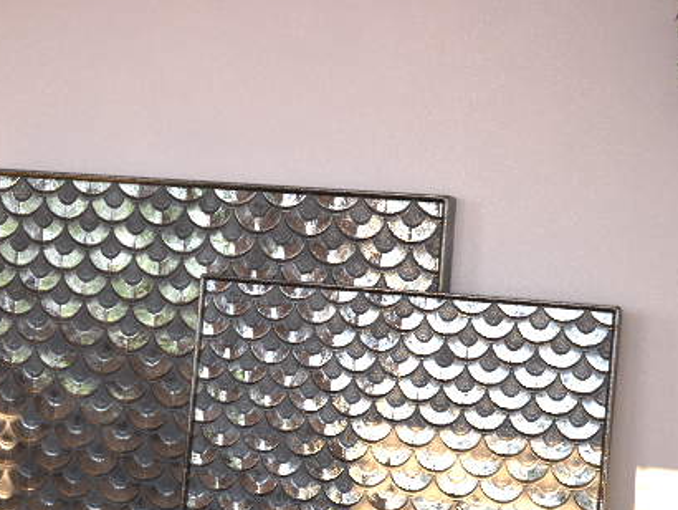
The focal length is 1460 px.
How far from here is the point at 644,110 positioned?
3.50 metres

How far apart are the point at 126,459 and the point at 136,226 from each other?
0.60 metres

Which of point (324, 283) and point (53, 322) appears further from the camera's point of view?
point (53, 322)

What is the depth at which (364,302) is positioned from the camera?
353 cm

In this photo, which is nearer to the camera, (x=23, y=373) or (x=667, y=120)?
(x=667, y=120)

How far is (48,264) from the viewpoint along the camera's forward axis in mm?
3825

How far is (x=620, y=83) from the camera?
3.51 meters

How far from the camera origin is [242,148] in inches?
148

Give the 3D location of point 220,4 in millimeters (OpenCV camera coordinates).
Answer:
(-303, -640, 3762)

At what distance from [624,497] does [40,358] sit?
1.54 meters

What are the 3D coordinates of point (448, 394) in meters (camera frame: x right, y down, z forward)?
(0.26, 0.33, 3.46)

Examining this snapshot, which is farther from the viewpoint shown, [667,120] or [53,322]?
[53,322]

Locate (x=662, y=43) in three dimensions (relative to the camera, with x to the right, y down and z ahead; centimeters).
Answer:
(76, -49, 348)

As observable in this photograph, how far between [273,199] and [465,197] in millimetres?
477

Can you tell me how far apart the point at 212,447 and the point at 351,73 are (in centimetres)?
99

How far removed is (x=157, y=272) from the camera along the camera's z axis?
12.3ft

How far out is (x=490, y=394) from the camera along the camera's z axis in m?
3.44

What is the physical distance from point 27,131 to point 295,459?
46.0 inches

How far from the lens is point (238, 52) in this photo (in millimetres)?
3755

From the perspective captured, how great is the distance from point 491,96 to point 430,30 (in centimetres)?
22

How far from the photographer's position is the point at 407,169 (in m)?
3.66
